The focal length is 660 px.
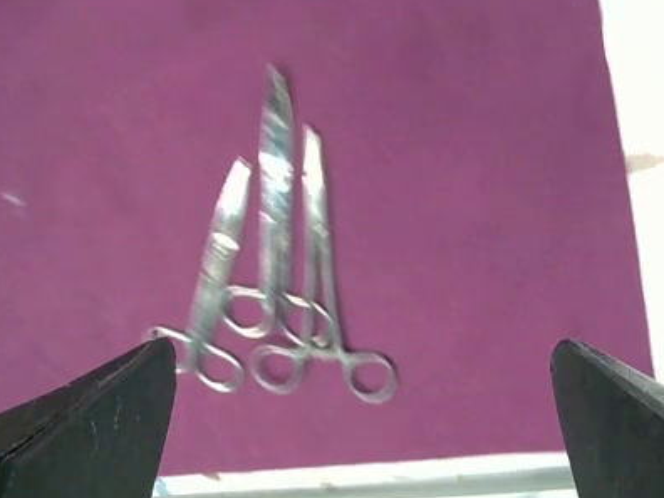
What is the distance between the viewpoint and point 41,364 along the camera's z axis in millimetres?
377

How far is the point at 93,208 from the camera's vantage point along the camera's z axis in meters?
0.31

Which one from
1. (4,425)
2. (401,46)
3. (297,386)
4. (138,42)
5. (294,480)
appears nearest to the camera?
(4,425)

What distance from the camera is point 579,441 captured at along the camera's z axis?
126 mm

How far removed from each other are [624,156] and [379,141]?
0.09 meters

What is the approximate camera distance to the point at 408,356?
314mm

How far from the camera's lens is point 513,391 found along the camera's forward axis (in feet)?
1.02

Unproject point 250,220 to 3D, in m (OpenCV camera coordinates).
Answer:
(-0.035, -0.012, 0.292)

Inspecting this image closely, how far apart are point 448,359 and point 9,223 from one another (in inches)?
8.70

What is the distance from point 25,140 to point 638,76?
0.826 ft

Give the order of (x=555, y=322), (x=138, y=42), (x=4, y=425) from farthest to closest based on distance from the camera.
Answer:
(x=555, y=322)
(x=138, y=42)
(x=4, y=425)

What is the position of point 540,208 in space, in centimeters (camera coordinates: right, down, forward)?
(8.3, -1.6, 25.9)

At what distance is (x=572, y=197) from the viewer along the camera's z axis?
0.25 m

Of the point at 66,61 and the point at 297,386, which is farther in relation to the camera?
the point at 297,386

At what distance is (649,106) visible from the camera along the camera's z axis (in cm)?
23.0

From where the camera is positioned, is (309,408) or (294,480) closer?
(309,408)

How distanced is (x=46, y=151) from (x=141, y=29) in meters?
0.08

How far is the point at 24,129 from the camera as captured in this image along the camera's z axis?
0.967 feet

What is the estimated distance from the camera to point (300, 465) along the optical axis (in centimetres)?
37.5

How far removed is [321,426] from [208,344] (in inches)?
2.96

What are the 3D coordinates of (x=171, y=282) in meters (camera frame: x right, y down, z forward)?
(-0.077, 0.016, 0.322)

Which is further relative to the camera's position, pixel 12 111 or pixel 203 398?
pixel 203 398

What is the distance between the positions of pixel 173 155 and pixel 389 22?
0.355ft
